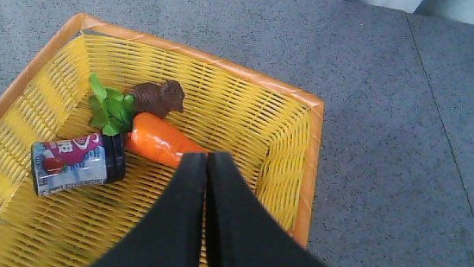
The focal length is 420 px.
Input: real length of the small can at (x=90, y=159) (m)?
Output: Roughly 0.079 metres
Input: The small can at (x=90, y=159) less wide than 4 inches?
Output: Yep
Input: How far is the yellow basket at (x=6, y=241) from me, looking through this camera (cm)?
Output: Roughly 36.6 centimetres
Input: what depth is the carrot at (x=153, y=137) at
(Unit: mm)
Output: Roughly 400 millimetres
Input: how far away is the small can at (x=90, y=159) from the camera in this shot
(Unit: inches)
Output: Roughly 14.9 inches
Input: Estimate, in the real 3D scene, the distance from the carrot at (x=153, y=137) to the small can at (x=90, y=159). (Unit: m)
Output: Roughly 0.060 metres
